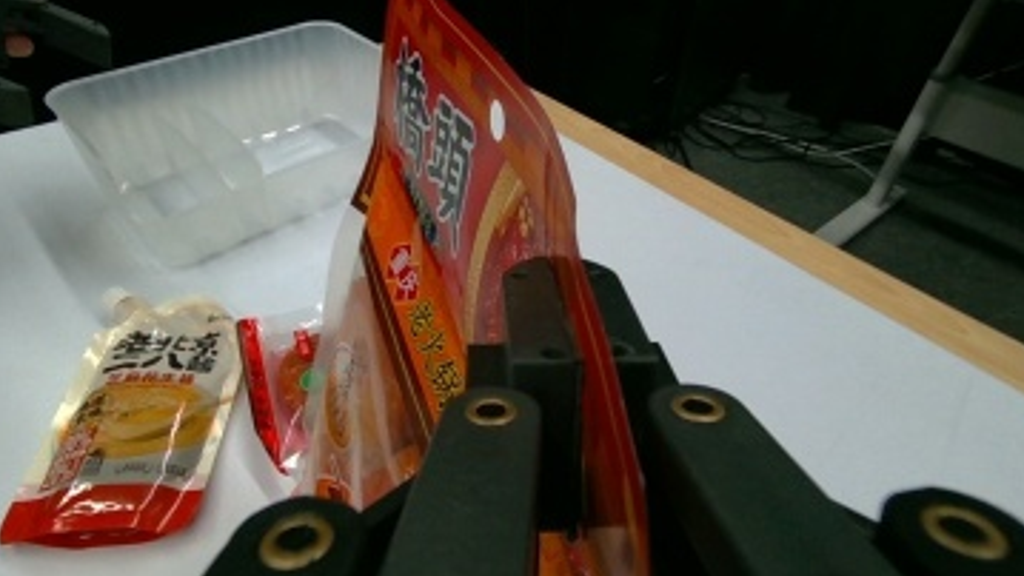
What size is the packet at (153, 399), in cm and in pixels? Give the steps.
Actual span ~ 15.6 cm
Endpoints: (86, 545), (202, 297)
Apparent span = sqrt((202 - 86)**2 + (545 - 297)**2) = 274 px
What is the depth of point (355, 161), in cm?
48.5
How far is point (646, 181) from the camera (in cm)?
56.2
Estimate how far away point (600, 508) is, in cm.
7.5
